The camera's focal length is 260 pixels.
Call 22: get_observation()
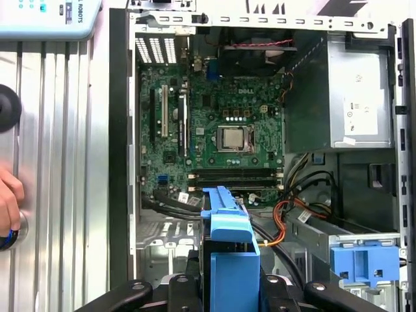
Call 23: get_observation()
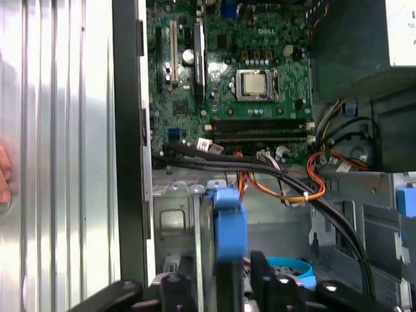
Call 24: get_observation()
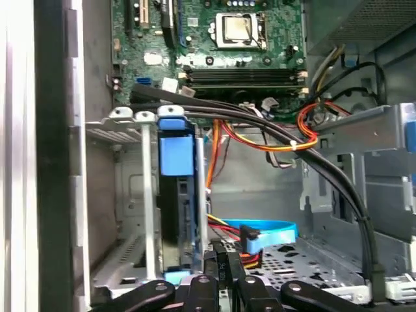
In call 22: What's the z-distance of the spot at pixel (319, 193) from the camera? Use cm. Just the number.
46

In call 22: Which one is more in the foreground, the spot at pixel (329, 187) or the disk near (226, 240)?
disk near (226, 240)

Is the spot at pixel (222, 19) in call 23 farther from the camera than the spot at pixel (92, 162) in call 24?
Yes.

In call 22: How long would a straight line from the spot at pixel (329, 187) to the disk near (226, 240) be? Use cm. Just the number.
42

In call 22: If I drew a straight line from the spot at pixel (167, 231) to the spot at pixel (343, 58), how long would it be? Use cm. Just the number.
32

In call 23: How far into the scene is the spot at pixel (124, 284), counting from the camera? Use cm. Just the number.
10

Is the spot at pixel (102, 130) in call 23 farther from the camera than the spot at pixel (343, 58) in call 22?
Yes.

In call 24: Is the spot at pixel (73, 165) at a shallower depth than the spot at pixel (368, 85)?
Yes.

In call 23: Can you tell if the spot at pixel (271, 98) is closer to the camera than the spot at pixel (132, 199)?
No.

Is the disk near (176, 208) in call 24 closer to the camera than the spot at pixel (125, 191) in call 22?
Yes.

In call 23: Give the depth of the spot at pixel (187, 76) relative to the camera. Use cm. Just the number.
37

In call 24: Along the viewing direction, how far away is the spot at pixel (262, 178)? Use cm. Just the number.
34

